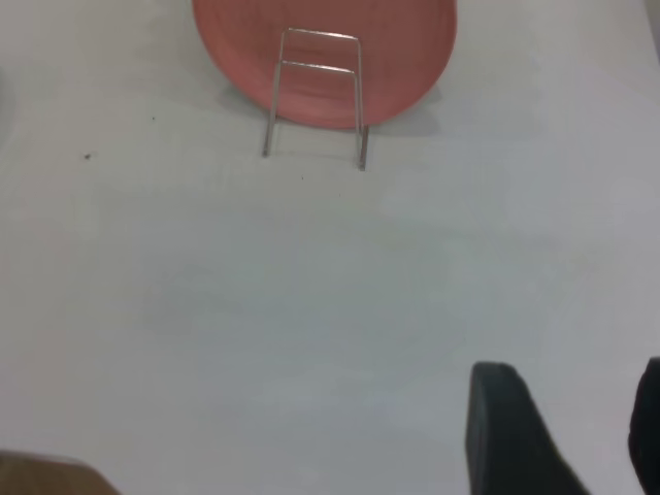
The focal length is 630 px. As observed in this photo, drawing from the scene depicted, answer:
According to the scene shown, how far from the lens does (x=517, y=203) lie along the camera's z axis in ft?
1.73

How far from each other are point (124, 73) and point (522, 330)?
417mm

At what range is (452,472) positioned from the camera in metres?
0.41

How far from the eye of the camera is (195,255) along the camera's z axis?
0.49m

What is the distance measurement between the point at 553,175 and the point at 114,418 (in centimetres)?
39.9

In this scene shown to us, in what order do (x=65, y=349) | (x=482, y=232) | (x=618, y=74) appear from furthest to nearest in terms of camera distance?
(x=618, y=74) > (x=482, y=232) > (x=65, y=349)

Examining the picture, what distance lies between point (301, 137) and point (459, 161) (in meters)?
0.14

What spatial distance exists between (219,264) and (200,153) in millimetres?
113

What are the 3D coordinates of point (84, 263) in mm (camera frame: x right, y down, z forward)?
(-183, 8, 481)

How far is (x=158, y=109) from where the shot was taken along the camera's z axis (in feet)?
1.85

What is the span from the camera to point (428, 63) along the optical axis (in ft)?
1.69

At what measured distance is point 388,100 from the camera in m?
0.53

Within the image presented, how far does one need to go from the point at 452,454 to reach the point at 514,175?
9.75 inches

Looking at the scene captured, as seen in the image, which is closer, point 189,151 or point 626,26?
point 189,151

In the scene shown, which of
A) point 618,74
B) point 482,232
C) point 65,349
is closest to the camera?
point 65,349

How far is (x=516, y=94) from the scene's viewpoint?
592 mm

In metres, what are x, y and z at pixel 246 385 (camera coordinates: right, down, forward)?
(-0.054, 0.092, 0.437)

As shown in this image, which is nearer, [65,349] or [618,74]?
[65,349]

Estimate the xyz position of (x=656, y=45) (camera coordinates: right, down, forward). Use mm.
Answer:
(334, -208, 635)

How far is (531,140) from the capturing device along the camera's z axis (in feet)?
1.85

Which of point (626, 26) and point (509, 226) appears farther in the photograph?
point (626, 26)

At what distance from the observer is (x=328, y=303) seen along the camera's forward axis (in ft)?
1.55

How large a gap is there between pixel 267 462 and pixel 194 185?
0.23 m
